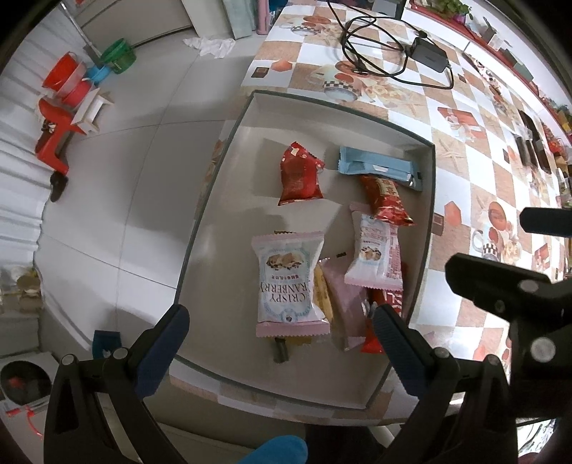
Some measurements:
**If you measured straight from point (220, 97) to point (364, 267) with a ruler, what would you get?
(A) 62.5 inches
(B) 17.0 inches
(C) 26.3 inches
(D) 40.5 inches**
(D)

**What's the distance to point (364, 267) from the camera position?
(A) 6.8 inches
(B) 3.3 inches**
(A)

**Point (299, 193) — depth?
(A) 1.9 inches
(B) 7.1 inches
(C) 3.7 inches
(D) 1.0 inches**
(B)

